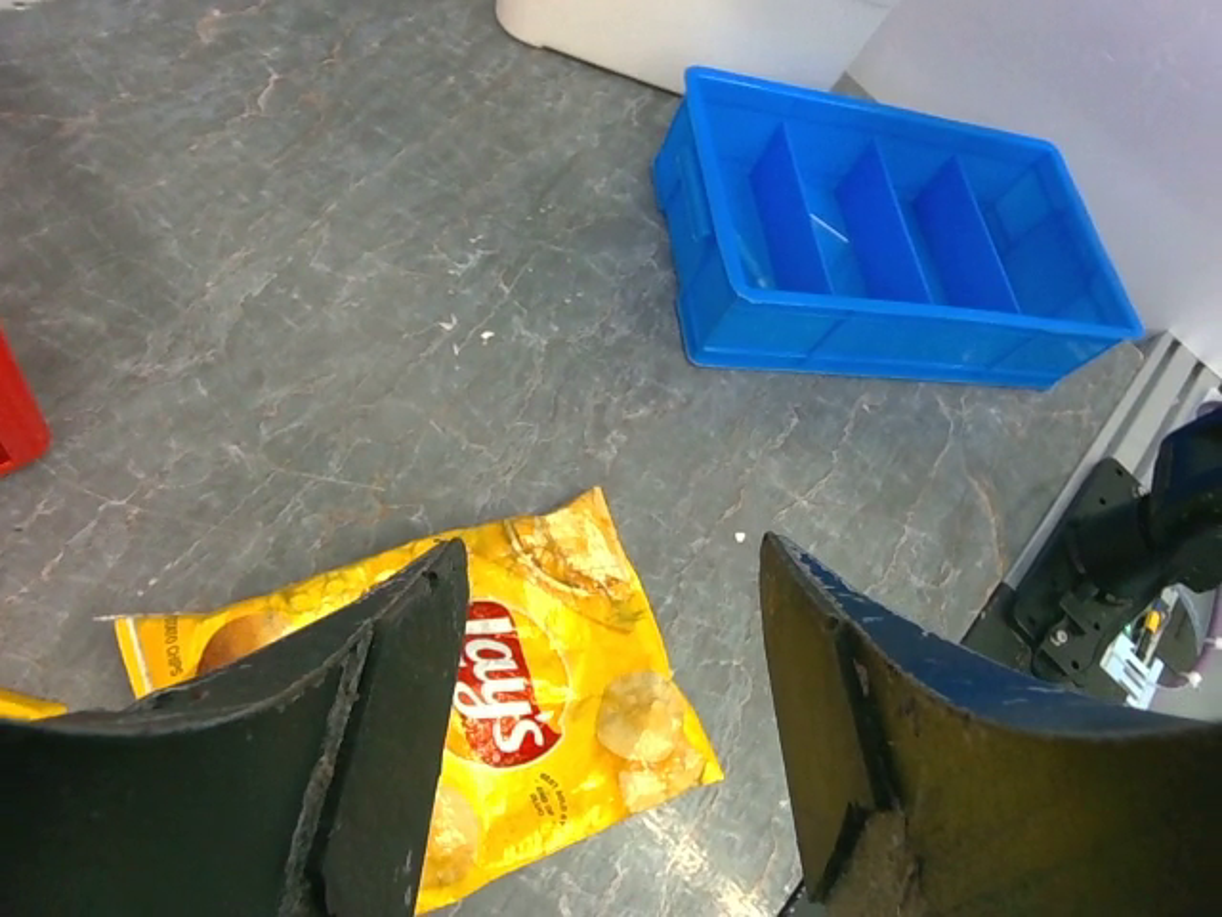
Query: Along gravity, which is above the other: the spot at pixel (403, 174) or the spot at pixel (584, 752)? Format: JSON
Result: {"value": "spot at pixel (584, 752)"}
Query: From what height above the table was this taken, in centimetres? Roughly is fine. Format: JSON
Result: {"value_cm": 40}
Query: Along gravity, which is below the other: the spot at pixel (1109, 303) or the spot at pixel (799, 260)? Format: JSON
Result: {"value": "spot at pixel (799, 260)"}
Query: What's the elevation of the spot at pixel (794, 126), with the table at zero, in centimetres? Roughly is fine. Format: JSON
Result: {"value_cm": 6}
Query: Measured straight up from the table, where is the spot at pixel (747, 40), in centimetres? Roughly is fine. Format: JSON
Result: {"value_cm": 7}
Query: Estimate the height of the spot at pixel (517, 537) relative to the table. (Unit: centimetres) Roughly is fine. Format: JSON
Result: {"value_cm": 2}
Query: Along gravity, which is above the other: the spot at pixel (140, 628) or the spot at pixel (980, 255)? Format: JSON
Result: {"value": "spot at pixel (980, 255)"}
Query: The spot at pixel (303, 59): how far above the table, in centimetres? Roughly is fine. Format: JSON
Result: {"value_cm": 0}
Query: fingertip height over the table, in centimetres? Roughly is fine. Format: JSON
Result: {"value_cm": 26}
